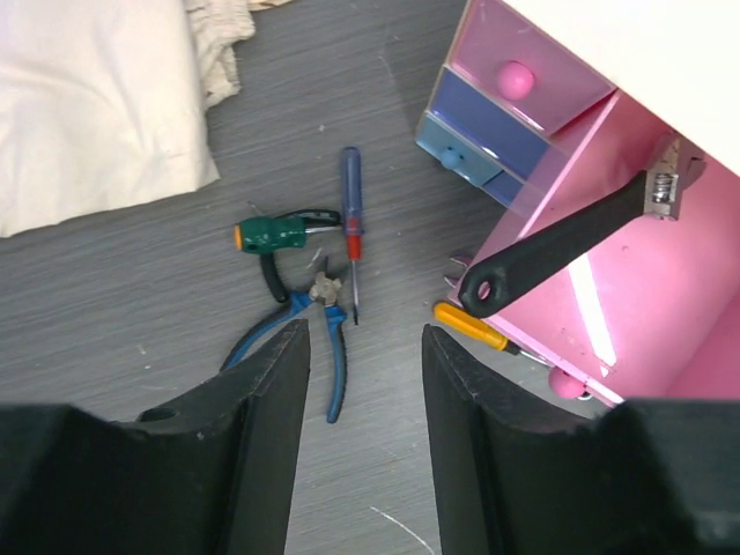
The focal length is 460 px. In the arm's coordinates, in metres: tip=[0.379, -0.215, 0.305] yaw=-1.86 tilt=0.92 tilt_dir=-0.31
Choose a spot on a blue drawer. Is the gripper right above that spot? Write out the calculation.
Blue drawer: at (445, 145)
Spot straight below the gripper: (358, 308)
Error right in the image ≈ 0.074 m
Error up in the image ≈ 0.142 m
Image right, in the arm's axes = (cos(yaw), sin(yaw)) = (cos(-1.86), sin(-1.86)) = (-0.285, -0.958)
Image up, in the arm's axes = (-sin(yaw), cos(yaw)) = (0.958, -0.285)
Move = error right × image right + error up × image up = 0.074 × (-0.285, -0.958) + 0.142 × (0.958, -0.285) = (0.115, -0.111) m
Target = tip + move = (0.379, -0.215) + (0.115, -0.111) = (0.494, -0.326) m
Length of the move = √(0.115² + (-0.111)²) = 0.160 m
Lined up (within 0.02 m)? 0.160 ≥ 0.02, so no
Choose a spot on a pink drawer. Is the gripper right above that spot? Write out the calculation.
Pink drawer: at (500, 49)
Spot straight below the gripper: (358, 308)
Error right in the image ≈ 0.068 m
Error up in the image ≈ 0.136 m
Image right, in the arm's axes = (cos(yaw), sin(yaw)) = (cos(-1.86), sin(-1.86)) = (-0.285, -0.958)
Image up, in the arm's axes = (-sin(yaw), cos(yaw)) = (0.958, -0.285)
Move = error right × image right + error up × image up = 0.068 × (-0.285, -0.958) + 0.136 × (0.958, -0.285) = (0.111, -0.104) m
Target = tip + move = (0.379, -0.215) + (0.111, -0.104) = (0.490, -0.319) m
Length of the move = √(0.111² + (-0.104)²) = 0.152 m
Lined up (within 0.02 m)? 0.152 ≥ 0.02, so no
